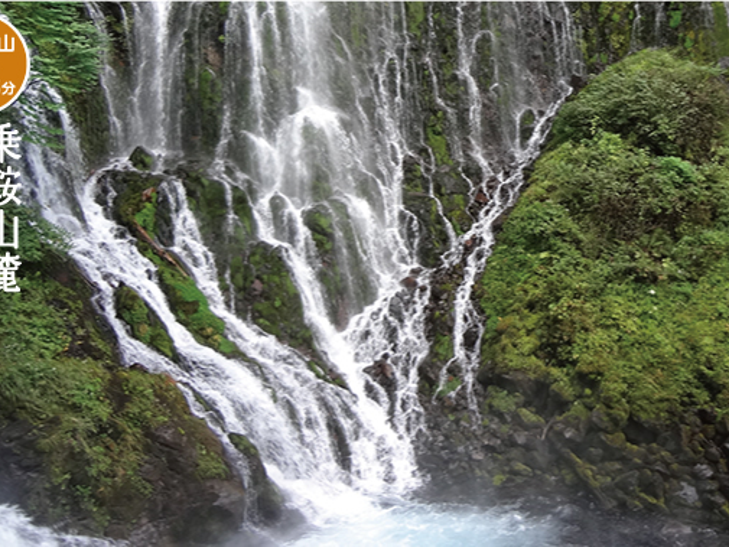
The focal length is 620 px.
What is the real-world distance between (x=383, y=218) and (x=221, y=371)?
589cm

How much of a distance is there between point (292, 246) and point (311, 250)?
42cm

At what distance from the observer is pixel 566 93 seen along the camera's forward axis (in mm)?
18062

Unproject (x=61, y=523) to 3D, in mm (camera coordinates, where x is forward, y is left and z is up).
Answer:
(7797, 3669, -3037)

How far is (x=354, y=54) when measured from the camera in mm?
16786

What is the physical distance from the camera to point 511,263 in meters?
13.3

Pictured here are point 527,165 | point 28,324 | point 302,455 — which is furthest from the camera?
point 527,165

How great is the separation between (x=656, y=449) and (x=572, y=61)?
41.7 ft

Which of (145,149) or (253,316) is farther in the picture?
(145,149)

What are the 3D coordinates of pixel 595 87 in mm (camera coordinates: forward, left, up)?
(15446, -5939, 4790)

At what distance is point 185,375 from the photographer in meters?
10.5

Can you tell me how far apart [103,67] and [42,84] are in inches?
172

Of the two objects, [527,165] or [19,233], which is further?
[527,165]

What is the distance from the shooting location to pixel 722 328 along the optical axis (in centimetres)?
1079

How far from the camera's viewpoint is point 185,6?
16.1 m

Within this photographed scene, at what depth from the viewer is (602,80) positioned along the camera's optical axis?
1579cm

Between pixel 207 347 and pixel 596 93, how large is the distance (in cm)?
1082

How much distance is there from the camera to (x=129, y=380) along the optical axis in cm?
919

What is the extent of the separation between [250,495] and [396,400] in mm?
3788

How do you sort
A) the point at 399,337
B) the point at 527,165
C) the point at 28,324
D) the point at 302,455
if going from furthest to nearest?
the point at 527,165 > the point at 399,337 > the point at 302,455 > the point at 28,324

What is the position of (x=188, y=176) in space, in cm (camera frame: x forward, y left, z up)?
(1380, 382, 211)

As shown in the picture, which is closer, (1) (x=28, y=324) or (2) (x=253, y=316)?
(1) (x=28, y=324)

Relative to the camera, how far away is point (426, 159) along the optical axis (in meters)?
16.3
